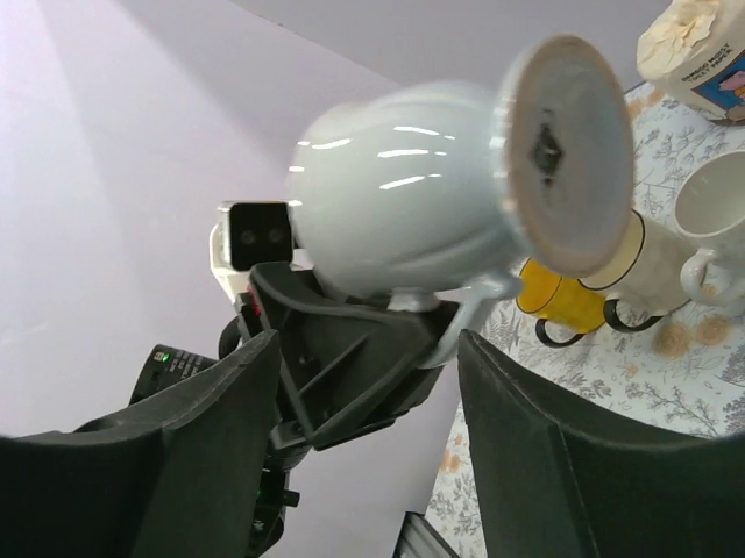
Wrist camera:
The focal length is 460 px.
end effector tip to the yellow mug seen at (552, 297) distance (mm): 418
